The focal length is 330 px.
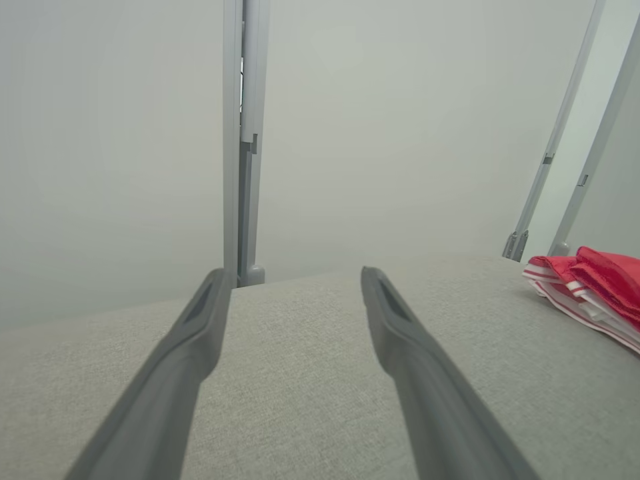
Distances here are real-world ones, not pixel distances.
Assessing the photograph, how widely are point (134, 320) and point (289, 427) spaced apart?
178 millimetres

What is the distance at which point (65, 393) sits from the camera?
18.7 cm

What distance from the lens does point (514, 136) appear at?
94.3 centimetres

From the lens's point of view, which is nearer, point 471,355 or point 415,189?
point 471,355

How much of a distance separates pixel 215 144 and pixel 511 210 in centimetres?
96.4

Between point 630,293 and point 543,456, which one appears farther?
point 630,293

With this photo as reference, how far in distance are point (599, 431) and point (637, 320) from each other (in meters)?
0.158

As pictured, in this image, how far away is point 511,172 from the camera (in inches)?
39.43

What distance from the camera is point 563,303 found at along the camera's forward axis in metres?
0.362

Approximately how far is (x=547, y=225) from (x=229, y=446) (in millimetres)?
1272

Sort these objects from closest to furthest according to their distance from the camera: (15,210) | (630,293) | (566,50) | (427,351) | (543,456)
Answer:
(427,351)
(543,456)
(630,293)
(15,210)
(566,50)

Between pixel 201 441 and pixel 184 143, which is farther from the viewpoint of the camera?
pixel 184 143

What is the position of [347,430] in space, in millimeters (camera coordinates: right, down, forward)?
(16, 113, 186)

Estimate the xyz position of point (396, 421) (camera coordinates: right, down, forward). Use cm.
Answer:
(4.7, 11.2, 19.7)

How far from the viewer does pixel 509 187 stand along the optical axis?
1025 millimetres

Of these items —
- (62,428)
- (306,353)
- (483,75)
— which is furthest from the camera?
(483,75)

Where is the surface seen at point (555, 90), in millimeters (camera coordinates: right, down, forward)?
(671, -428, 960)

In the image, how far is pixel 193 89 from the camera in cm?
49.1

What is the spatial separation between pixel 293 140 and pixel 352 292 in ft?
1.199

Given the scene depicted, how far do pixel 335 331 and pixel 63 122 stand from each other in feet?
1.494

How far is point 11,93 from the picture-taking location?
0.379 meters

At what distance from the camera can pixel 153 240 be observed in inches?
21.12

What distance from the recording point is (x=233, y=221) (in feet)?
1.989
